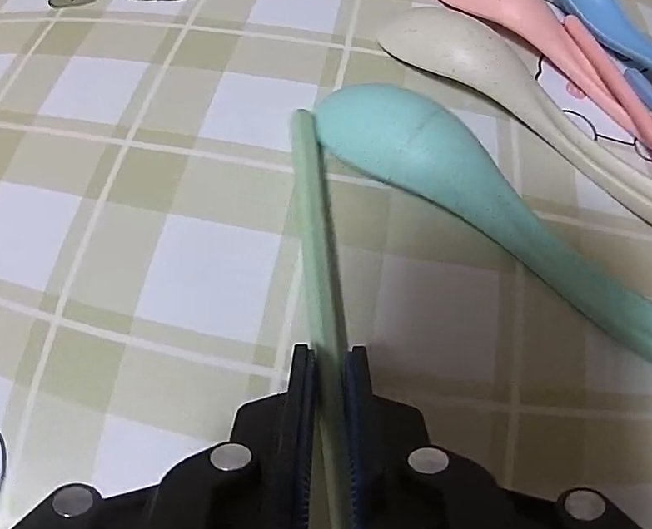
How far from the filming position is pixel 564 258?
0.144m

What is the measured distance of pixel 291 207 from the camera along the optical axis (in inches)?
6.04

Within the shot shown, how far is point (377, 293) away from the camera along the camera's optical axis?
14.3 centimetres

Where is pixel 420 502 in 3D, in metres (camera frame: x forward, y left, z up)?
(0.075, -0.015, -0.039)

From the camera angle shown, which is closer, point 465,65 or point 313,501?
point 313,501

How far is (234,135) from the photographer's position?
0.163 m

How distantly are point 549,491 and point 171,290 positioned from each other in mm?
119

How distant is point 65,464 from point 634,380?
6.52 inches

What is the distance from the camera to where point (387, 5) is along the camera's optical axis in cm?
19.8

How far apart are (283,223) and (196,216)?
0.026 metres

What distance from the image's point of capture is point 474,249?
151mm

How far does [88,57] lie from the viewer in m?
0.176

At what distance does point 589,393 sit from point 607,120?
113mm

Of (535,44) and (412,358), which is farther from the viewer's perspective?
(535,44)

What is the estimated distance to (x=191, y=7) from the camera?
191mm

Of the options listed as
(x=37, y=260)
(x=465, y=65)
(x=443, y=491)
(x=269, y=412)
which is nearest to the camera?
(x=443, y=491)

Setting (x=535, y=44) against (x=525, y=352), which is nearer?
(x=525, y=352)

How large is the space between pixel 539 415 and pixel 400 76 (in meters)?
0.127

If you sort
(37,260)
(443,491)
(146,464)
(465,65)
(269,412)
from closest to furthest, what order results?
(443,491), (269,412), (146,464), (37,260), (465,65)

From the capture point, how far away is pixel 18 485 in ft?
0.368

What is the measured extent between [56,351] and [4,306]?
2.4 centimetres

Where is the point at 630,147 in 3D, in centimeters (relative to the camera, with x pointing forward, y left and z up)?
(17.5, -12.2, 4.5)

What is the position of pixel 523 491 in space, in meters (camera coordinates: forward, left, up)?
(0.121, -0.053, -0.062)
